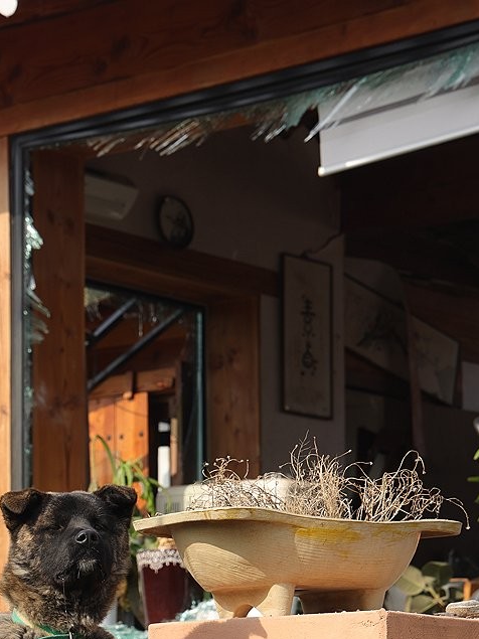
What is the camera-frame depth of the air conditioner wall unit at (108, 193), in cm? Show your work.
Opposite edges: (84, 196), (138, 196)
Physical span across the view ≈ 28.3 cm
Span in the image = 138 - 84 = 54 px
Focal length ≈ 1400 px
Depth = focal length × physical span / span in the image = 1400 × 28.3 / 54 = 733.7 cm
